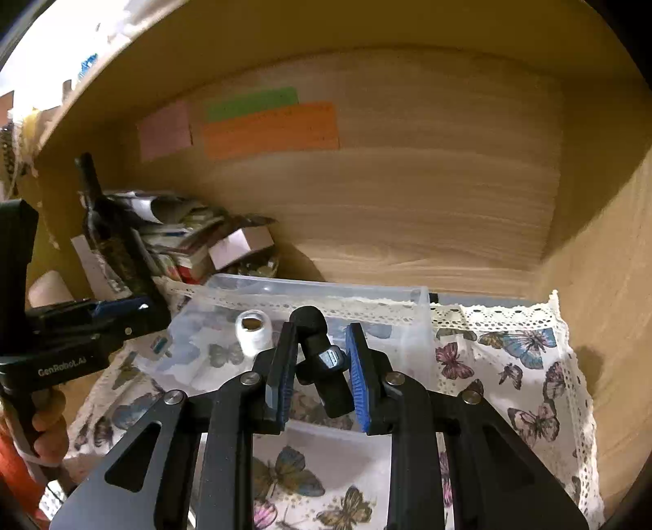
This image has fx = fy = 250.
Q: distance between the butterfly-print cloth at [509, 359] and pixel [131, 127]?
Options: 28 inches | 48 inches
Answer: 28 inches
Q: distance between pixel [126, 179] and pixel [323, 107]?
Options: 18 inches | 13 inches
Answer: 18 inches
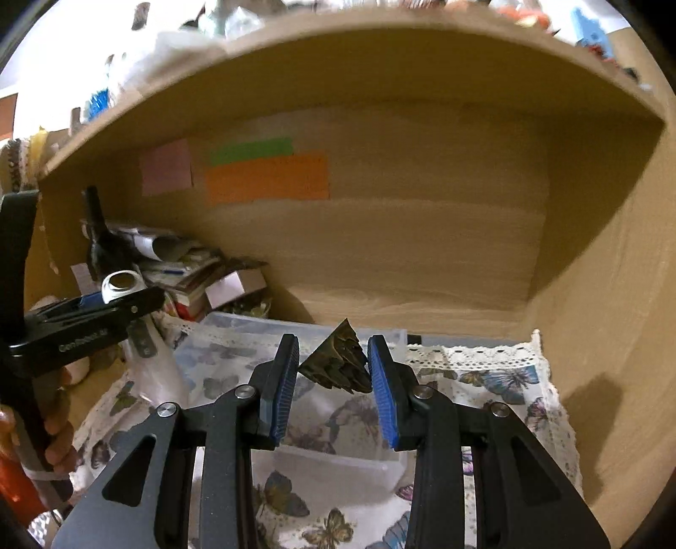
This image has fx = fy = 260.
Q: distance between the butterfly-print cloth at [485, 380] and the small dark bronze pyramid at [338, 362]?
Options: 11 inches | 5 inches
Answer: 11 inches
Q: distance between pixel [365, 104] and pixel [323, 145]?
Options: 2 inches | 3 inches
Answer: 3 inches
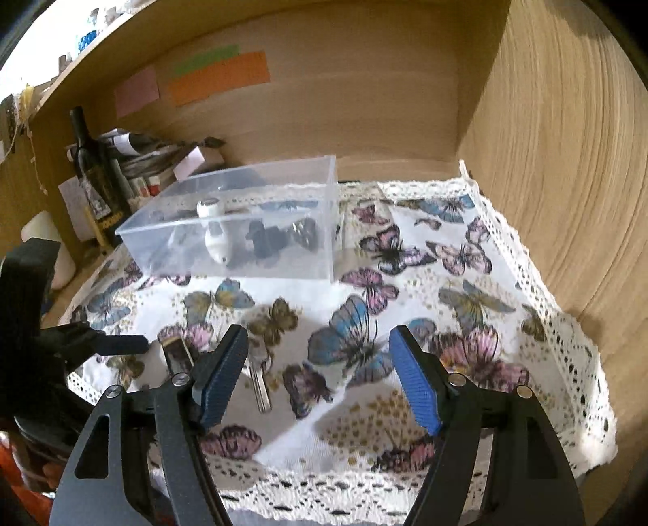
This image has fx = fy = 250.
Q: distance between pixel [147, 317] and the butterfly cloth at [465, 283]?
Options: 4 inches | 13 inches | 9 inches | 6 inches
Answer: 13 inches
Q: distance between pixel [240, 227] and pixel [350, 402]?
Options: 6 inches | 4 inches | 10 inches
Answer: 6 inches
